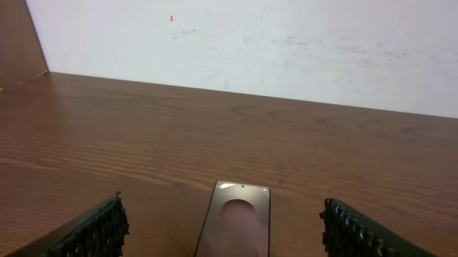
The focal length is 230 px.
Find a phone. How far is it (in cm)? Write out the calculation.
Pixel: (234, 233)
Opposite edges: (205, 218), (269, 219)
Span in pixels = sqrt((269 - 205)**2 + (219 - 218)**2) = 64 px
Real span ~ 7.8 cm
Depth = focal length * real span / span in pixels = 230 * 7.8 / 64 = 28.0 cm
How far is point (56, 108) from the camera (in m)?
0.476
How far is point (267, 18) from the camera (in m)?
0.515
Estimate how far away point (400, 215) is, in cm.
31.0
